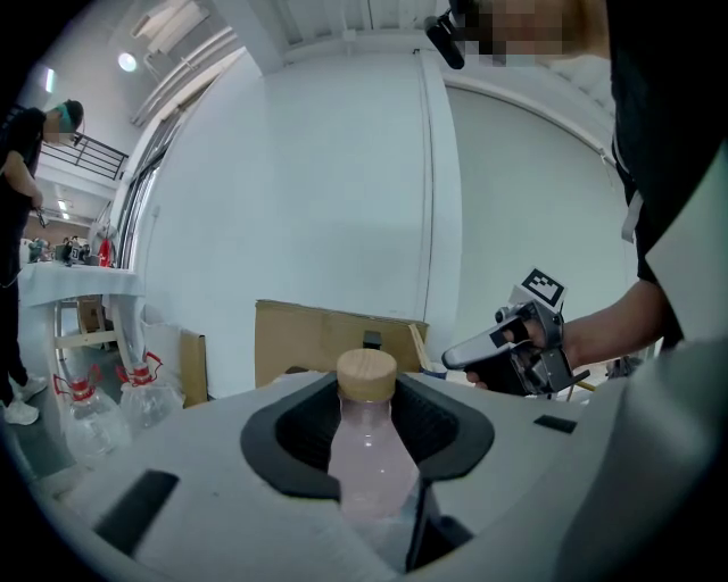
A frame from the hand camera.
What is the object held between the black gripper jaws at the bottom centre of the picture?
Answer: It is a bottle with a pale pink body and a round wood-coloured cap.
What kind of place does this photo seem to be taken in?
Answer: It is a large indoor room with white walls and a high ceiling, like a workshop or lab.
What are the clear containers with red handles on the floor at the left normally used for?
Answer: Holding water or other liquids
From the camera's point of view, is the round tan cap at (x=367, y=374) more than 20cm away?
Answer: No.
What's the depth to point (x=481, y=296)?
Answer: Estimated at 70cm.
